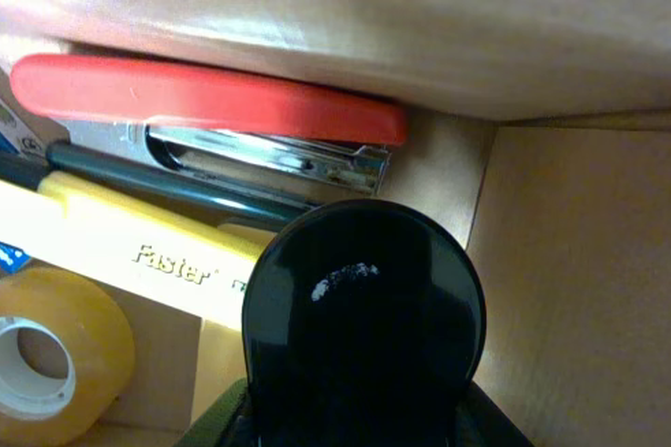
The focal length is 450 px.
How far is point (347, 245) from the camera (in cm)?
7.5
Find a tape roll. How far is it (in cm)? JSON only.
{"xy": [30, 409], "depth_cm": 14.0}
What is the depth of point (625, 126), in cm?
7.8
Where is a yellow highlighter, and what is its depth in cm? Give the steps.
Location: (82, 227)
Edge pixels: (62, 267), (92, 183)
Span in the image = √((92 − 62)² + (267 − 183)²) = 89 px
Physical span ≈ 2.3 cm
Depth = focal length × physical span / span in the image = 450 × 2.3 / 89 = 11.6 cm
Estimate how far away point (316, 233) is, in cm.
7.5
